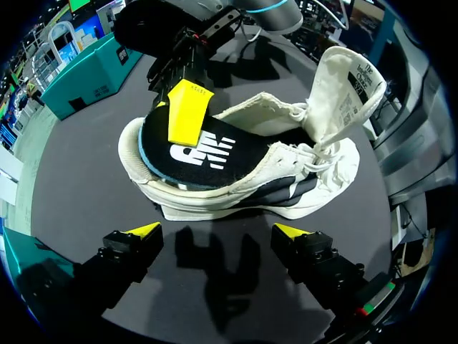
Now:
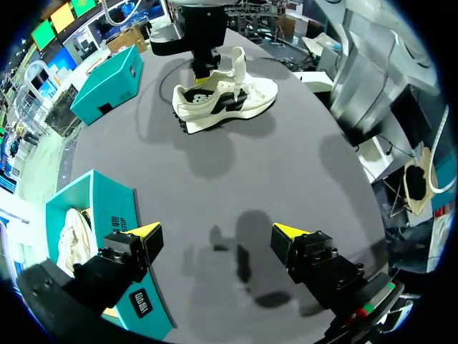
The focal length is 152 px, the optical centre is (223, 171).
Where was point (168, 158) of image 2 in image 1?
hidden
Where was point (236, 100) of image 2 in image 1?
[291, 194]
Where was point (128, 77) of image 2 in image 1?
[106, 65]
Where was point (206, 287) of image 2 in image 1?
out of view
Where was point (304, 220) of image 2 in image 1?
out of view
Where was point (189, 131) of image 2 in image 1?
[168, 219]
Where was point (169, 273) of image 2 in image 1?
out of view
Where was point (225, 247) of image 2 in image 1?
out of view
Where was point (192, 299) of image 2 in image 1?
out of view
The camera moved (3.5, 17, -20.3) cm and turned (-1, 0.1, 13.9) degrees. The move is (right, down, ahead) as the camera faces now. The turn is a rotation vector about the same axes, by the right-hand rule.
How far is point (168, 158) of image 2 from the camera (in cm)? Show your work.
Same point in image 1: hidden, so can't triangulate
Depth by eye ~ 35.7 cm
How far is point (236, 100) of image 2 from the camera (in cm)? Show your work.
Same point in image 1: (291, 194)
Lens distortion: too large to triangulate
Depth by eye ~ 33.0 cm
